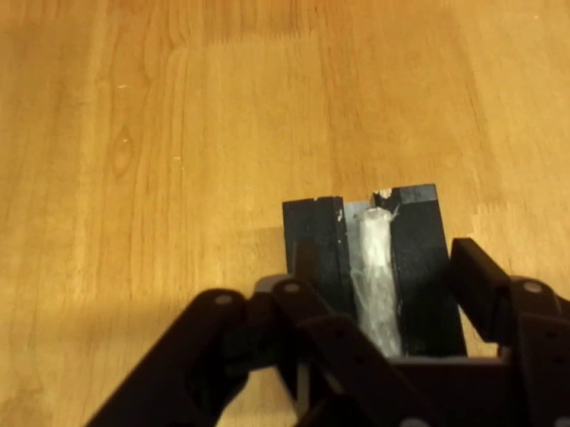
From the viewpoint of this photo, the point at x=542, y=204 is 24.0 cm away.
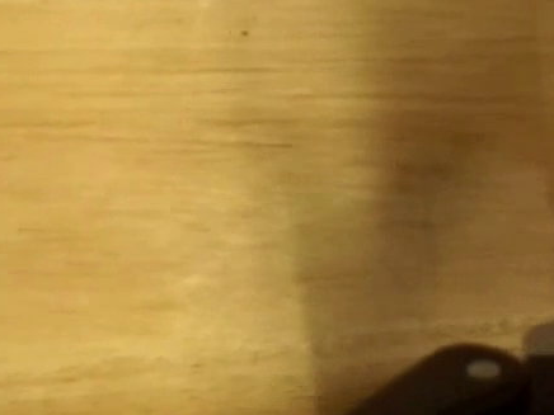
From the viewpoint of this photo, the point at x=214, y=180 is 21.0 cm away.
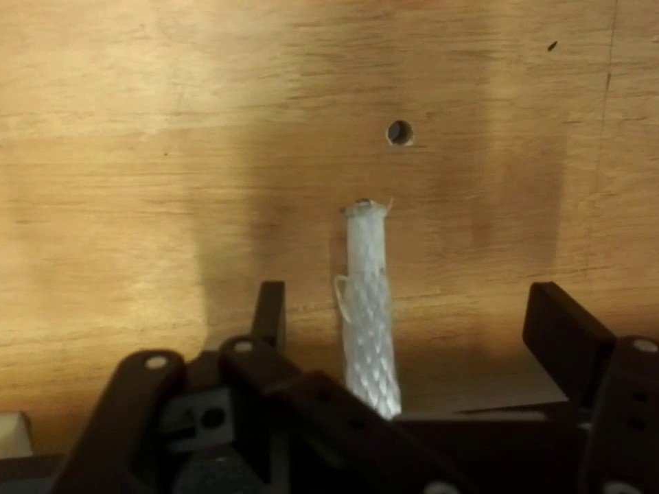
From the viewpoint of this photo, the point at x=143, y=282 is 21.1 cm away.
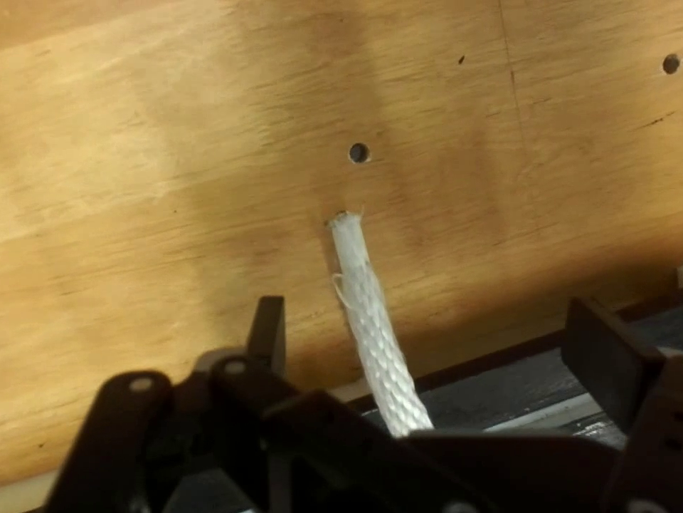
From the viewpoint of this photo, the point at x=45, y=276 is 24.6 cm away.
